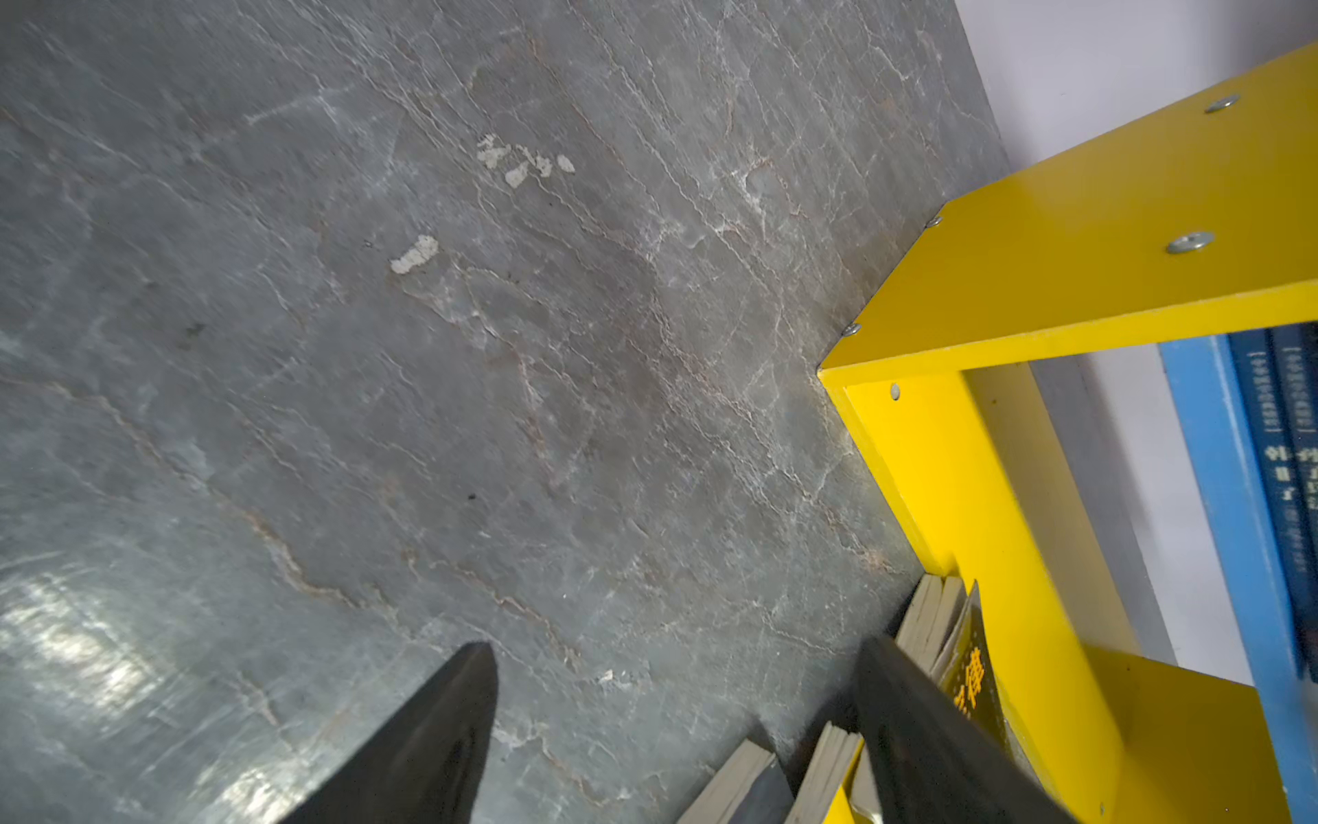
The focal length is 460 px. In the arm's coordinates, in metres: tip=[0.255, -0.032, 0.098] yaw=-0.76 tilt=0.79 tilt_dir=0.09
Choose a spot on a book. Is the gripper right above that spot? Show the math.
Book: at (748, 794)
Where the gripper would land: (524, 576)
Offset right in the image ≈ 0.088 m
Offset up in the image ≈ -0.090 m
Image right, in the arm's axes = (cos(yaw), sin(yaw)) = (cos(-0.76), sin(-0.76)) = (0.725, -0.689)
Image up, in the arm's axes = (-sin(yaw), cos(yaw)) = (0.689, 0.725)
Move = offset right · image right + offset up · image up = 0.088 · (0.725, -0.689) + (-0.090) · (0.689, 0.725) = (0.002, -0.126) m
Goal = tip + move = (0.255, -0.032) + (0.002, -0.126) = (0.257, -0.158) m
Length of the move = √(0.002² + (-0.126)²) = 0.126 m
Lined up (within 0.02 m)? 0.126 ≥ 0.02, so no
